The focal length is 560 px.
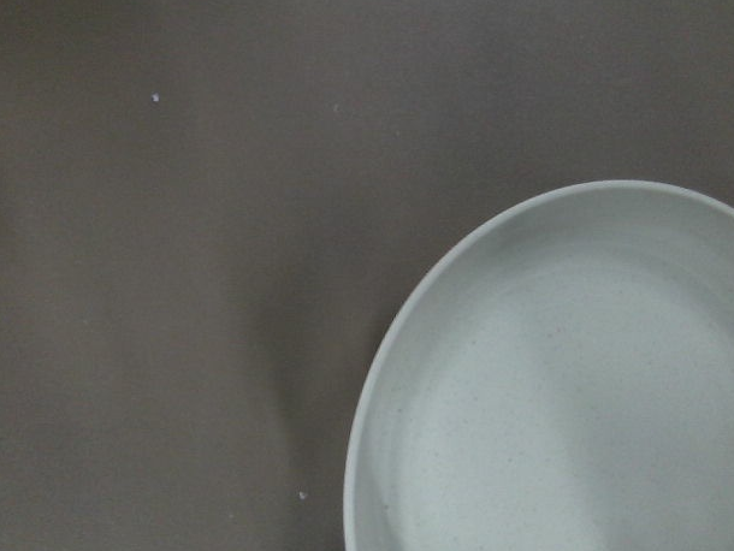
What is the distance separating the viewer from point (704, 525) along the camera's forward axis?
0.21 m

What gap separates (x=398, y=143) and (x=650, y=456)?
0.15 metres

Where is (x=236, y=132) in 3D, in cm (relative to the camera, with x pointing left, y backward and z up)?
(4.5, -19.3, 4.9)

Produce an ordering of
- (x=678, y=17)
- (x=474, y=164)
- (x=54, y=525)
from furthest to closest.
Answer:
1. (x=678, y=17)
2. (x=474, y=164)
3. (x=54, y=525)

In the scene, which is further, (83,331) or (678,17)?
(678,17)

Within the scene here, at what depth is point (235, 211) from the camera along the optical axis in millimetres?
191

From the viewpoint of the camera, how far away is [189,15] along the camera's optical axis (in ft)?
0.63

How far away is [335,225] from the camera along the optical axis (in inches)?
7.80

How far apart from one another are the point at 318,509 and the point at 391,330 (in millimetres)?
66

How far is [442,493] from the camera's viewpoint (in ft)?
0.64

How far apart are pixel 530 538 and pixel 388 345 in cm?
8.7

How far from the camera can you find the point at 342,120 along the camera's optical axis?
20.1 cm

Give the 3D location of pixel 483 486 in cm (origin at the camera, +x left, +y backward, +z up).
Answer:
(-4.1, -19.8, -7.5)

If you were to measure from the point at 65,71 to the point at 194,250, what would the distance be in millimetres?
71

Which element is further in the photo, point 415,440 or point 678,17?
point 678,17

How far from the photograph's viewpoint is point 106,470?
178 mm

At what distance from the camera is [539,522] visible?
201mm

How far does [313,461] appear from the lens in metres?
0.19

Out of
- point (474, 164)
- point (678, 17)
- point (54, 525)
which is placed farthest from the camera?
point (678, 17)

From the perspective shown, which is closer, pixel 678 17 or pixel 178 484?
pixel 178 484

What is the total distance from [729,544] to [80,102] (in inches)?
11.19

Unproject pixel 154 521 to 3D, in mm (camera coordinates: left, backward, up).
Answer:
(69, -180, -80)

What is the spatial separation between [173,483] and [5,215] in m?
0.10
